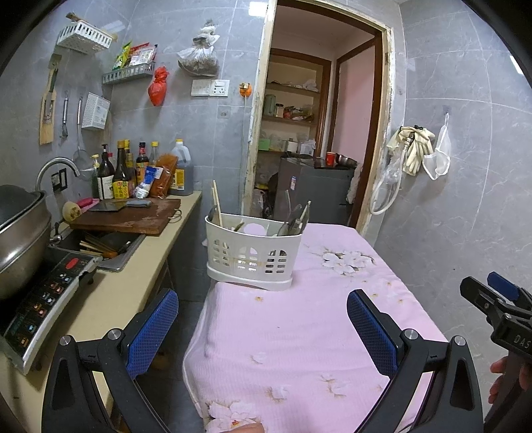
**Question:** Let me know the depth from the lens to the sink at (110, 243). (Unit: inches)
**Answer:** It's roughly 19.0 inches from the lens.

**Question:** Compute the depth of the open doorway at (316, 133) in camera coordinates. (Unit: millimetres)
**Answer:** Depth: 1995 millimetres.

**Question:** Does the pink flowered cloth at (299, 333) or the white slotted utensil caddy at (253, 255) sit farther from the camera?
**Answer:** Looks like the white slotted utensil caddy.

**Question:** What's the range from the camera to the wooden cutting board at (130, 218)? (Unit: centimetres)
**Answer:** 53.8 centimetres, roughly.

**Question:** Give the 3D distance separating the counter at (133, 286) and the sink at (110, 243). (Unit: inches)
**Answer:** Looks like 9.9 inches.

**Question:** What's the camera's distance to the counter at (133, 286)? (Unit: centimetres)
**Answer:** I'd say 33.7 centimetres.

